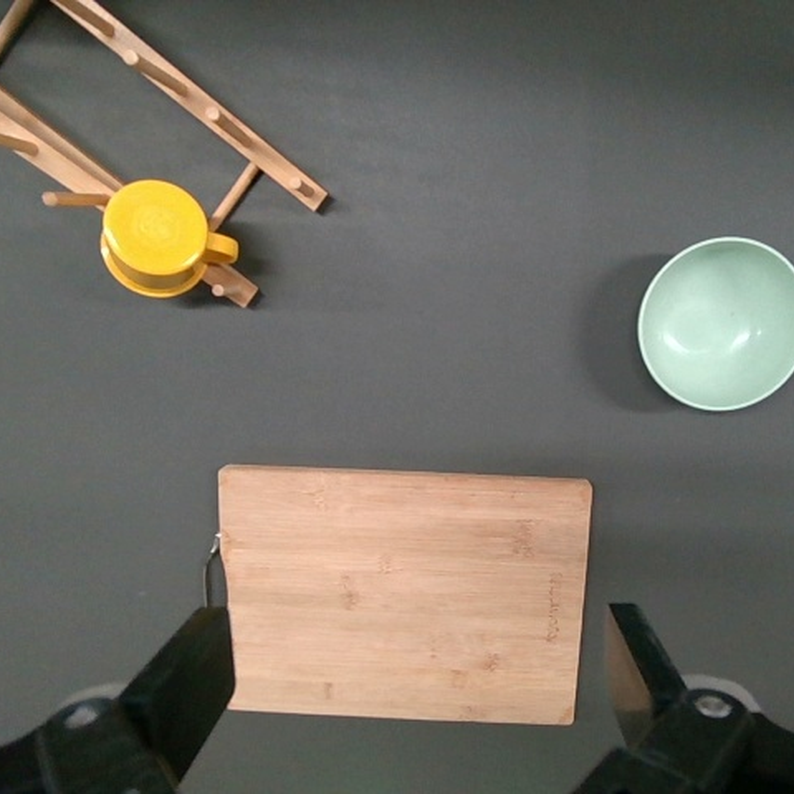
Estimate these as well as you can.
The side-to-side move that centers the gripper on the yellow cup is 198 mm left.
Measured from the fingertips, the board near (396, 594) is 435 mm away.
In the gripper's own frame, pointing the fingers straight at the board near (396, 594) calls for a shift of 50 mm left and 147 mm down.
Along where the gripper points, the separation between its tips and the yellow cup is 291 mm.
